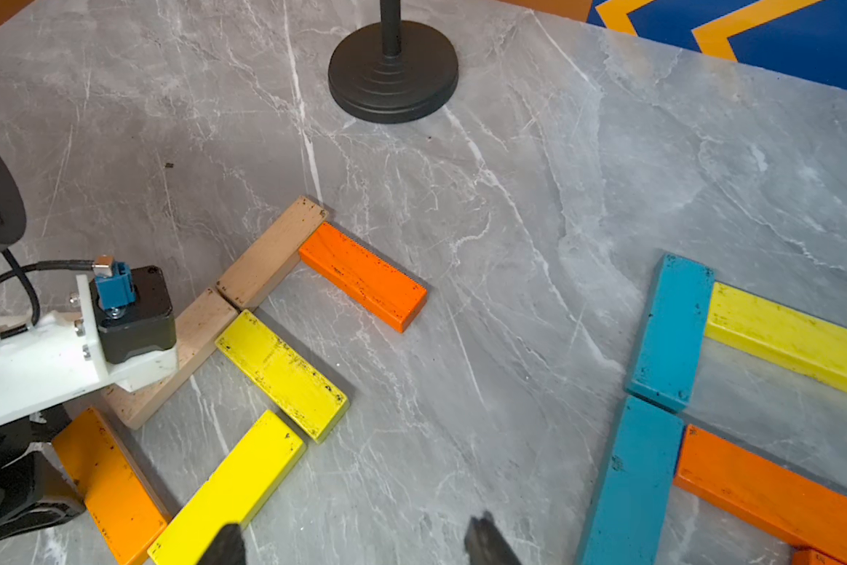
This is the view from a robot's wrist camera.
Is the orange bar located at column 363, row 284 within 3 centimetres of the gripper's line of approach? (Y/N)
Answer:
N
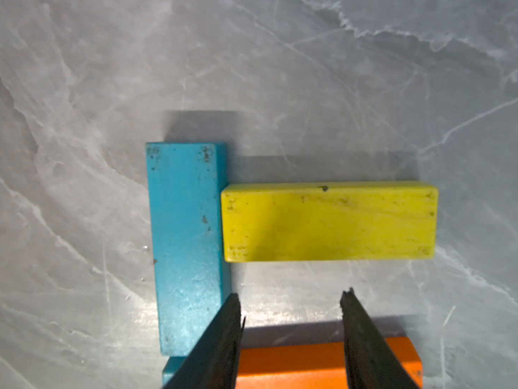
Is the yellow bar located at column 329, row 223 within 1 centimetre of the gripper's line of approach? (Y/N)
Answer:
N
